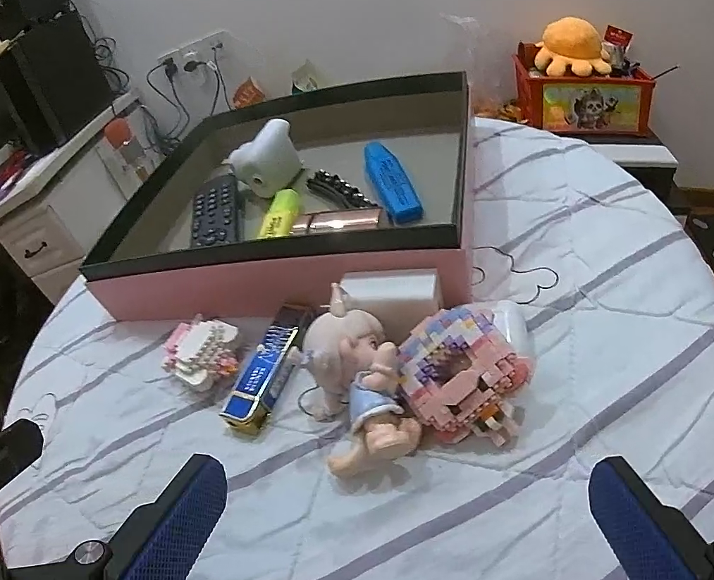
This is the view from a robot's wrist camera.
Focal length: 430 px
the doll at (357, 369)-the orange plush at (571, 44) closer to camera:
doll
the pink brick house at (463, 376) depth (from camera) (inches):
7
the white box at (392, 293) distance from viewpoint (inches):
8
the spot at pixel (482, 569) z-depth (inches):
5
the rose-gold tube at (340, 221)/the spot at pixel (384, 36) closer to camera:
rose-gold tube at (340, 221)
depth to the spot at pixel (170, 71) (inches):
45
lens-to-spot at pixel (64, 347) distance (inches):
13
